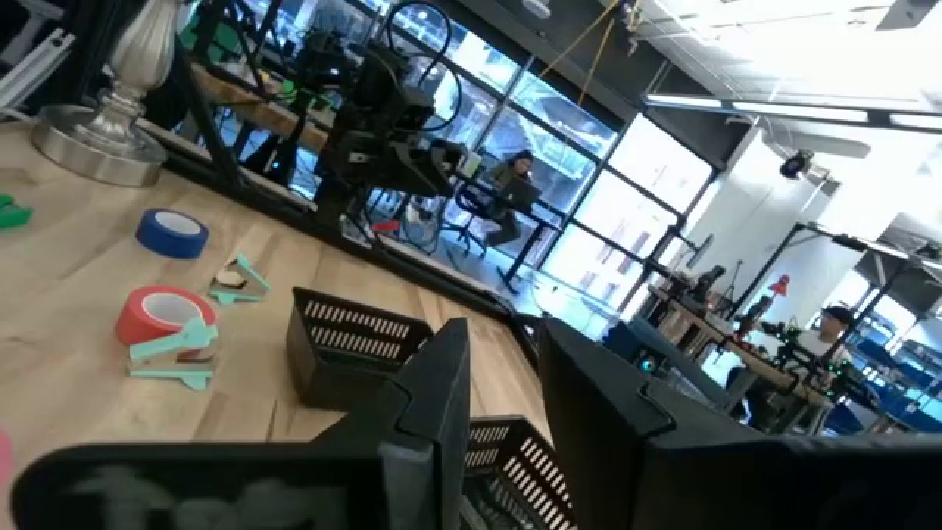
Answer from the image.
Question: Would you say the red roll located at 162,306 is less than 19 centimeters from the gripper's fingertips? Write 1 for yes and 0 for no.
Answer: 0

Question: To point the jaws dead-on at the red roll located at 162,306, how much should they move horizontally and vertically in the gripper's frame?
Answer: 24.7 centimeters to the left; 10.4 centimeters down

